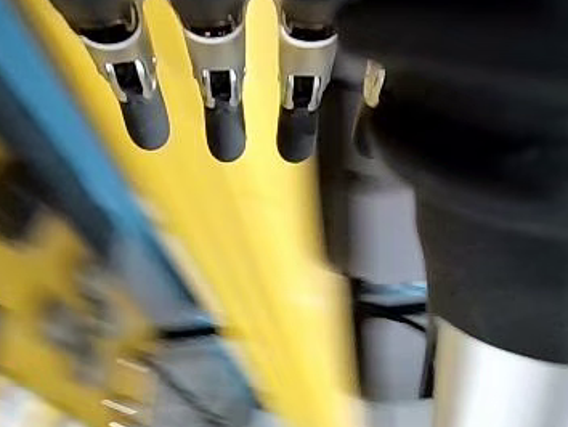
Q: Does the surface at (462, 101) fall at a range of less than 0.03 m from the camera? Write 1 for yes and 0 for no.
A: 0
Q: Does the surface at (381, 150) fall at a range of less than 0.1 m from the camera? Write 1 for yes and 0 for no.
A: 1
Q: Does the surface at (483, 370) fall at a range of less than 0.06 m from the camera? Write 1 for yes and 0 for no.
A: 0
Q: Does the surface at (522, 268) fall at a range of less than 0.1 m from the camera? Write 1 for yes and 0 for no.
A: 1
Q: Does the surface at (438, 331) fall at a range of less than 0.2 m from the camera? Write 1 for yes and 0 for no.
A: 1
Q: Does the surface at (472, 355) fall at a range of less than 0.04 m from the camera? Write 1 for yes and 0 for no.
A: 0
